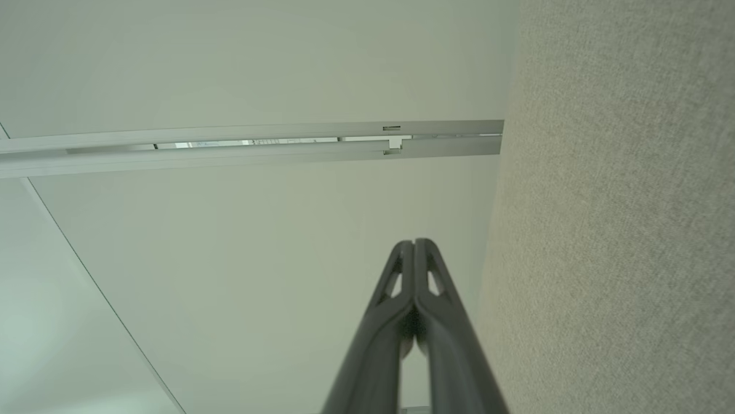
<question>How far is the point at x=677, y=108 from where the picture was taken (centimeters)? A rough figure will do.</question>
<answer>14 centimeters</answer>
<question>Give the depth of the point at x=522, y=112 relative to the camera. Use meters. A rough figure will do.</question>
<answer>0.33 meters</answer>
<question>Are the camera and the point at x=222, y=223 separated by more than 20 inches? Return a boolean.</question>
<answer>True</answer>
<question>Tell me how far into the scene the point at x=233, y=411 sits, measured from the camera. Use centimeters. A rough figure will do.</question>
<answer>122 centimeters</answer>
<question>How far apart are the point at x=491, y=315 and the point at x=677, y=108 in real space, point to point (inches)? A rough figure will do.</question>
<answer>13 inches</answer>
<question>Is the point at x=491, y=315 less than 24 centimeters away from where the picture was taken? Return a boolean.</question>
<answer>False</answer>
